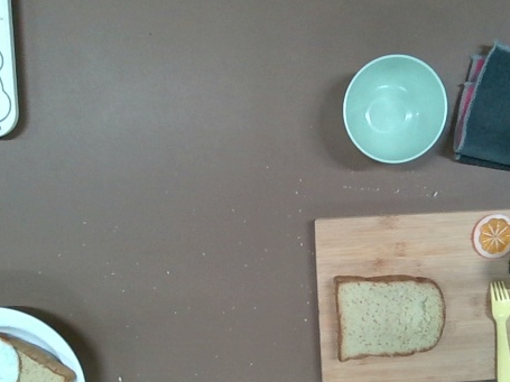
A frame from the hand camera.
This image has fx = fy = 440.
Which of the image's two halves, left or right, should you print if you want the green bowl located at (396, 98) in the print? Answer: Right.
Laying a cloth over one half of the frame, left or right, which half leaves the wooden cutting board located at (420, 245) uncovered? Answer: Left.
